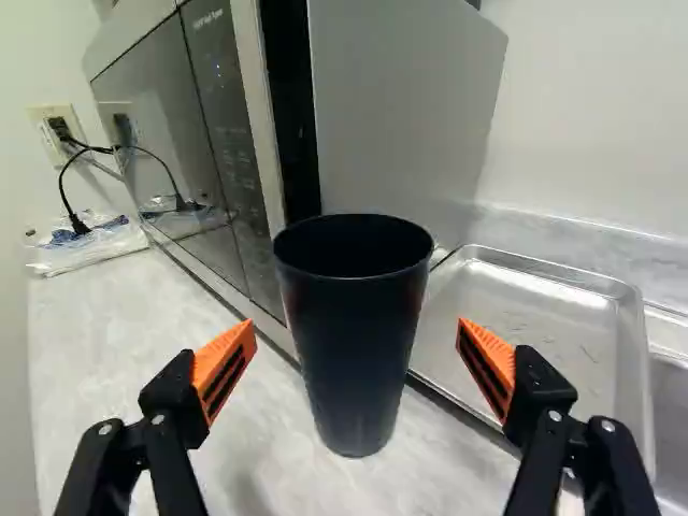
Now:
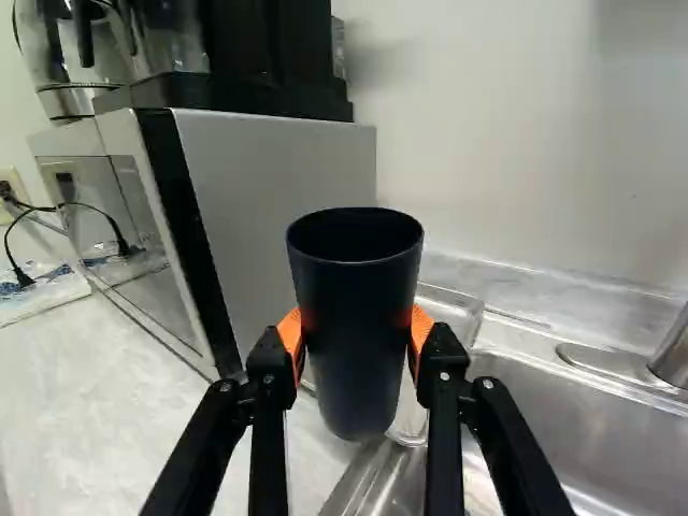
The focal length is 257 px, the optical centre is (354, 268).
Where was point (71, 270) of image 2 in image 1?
[128, 221]
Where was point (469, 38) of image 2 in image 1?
out of view
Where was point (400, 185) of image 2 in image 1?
[520, 127]
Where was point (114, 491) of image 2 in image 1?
hidden
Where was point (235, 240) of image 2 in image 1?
[350, 156]
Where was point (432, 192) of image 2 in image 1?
[571, 136]
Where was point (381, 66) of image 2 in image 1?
out of view
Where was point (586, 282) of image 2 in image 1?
out of view
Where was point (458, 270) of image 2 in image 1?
[595, 244]
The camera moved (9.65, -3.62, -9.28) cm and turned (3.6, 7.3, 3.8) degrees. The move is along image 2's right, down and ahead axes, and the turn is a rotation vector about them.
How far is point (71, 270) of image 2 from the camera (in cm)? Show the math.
Match in image 1: (128, 221)
Lens distortion: too large to triangulate
Estimated depth: about 57.0 cm
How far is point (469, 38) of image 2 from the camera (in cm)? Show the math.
Match in image 1: out of view, so can't triangulate
Estimated depth: about 39.8 cm
